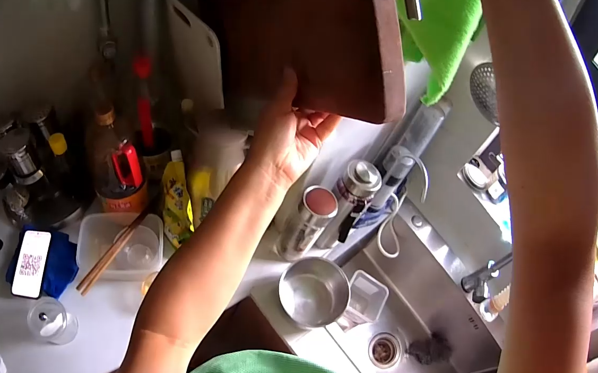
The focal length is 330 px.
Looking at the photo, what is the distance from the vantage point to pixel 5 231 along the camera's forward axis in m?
0.51

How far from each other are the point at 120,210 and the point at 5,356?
1.329 ft

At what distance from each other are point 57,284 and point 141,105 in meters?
0.40

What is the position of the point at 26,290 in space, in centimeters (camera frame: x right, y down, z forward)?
(-51.3, 20.2, 44.2)

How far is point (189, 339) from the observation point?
0.945ft

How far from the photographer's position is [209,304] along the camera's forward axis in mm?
298

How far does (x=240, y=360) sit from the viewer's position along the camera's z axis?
437 mm

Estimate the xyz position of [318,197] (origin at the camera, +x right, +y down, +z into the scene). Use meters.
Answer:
(0.035, 0.019, 0.571)

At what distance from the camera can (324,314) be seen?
0.64 meters

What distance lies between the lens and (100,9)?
1.656 ft

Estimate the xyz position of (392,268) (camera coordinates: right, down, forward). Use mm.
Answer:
(312, 261, 1013)

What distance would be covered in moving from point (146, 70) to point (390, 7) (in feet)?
1.52

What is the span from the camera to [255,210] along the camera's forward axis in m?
0.31

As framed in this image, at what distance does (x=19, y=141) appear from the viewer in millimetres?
467

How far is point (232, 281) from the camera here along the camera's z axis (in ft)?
1.04
